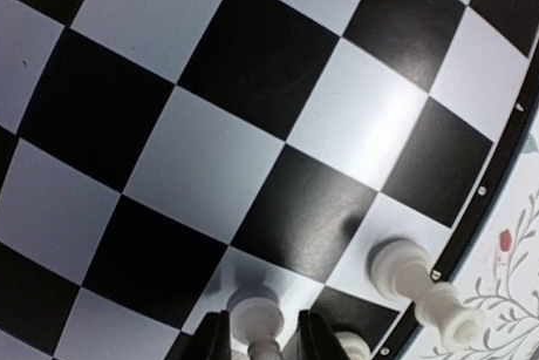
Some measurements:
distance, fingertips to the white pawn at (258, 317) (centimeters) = 0.8
